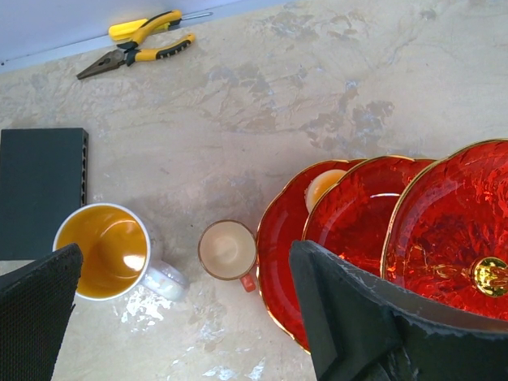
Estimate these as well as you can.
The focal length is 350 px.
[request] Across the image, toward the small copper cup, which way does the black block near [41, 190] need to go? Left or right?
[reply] right
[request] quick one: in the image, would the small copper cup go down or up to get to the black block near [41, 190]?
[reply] up
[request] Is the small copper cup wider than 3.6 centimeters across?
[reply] Yes
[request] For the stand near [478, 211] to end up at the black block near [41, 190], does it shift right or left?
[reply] left
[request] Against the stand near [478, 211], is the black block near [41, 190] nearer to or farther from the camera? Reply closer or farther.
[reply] farther
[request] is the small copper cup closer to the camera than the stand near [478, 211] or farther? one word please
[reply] farther
